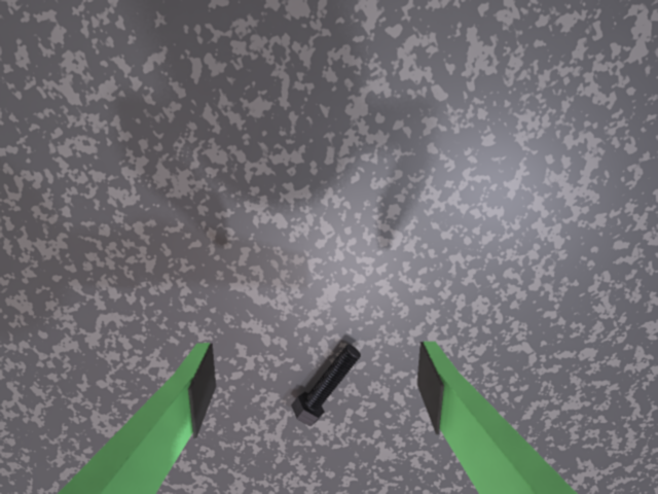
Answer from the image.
depth at pixel (297, 338): 0.217 m.
the bolt located at (324, 387) z-depth: 0.212 m.
pixel (176, 131) camera range: 0.185 m.
pixel (163, 302)–the bolt located at (324, 387) distance: 0.095 m.
pixel (163, 302) camera range: 0.210 m.
true distance pixel (634, 5) to pixel (141, 111): 0.220 m.
pixel (641, 292) z distance from camera: 0.211 m.
depth at pixel (141, 111): 0.182 m.
